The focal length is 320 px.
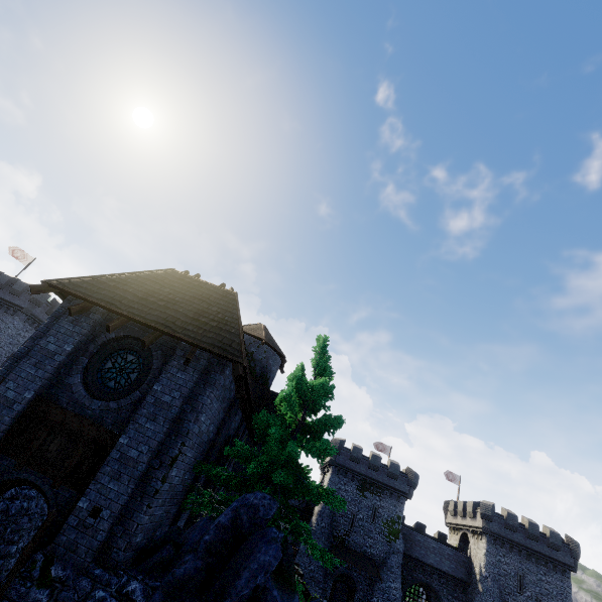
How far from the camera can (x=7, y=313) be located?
38.1 metres

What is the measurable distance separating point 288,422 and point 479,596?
4372 centimetres

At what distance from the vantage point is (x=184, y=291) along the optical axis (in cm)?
1205

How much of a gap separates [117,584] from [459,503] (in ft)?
172

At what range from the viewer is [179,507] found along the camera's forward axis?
10.5 metres

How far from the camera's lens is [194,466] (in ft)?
33.9

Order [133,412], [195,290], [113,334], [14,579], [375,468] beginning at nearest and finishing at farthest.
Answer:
[14,579] → [133,412] → [113,334] → [195,290] → [375,468]

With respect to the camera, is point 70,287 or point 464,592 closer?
point 70,287

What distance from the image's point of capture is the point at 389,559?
38.1m

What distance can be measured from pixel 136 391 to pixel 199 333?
2373mm

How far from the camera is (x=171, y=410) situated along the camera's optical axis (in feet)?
29.1

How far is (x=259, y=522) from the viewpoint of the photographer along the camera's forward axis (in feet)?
27.4

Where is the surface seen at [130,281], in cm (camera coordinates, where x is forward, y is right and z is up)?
(1166, -623, 69)

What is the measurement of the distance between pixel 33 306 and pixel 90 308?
38.3 meters

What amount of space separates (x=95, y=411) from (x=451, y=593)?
165ft

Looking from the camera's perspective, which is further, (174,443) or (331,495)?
(331,495)

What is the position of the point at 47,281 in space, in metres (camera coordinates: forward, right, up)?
(10.23, -8.15, 0.60)

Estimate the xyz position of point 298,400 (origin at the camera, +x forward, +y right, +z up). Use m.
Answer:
(12.31, -0.10, -3.79)

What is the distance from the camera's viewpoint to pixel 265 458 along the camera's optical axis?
33.5 feet

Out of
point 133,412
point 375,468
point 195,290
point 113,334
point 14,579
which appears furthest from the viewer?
point 375,468

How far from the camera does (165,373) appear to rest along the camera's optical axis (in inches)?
369

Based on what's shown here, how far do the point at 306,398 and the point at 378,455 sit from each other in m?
36.2

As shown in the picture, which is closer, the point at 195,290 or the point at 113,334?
the point at 113,334
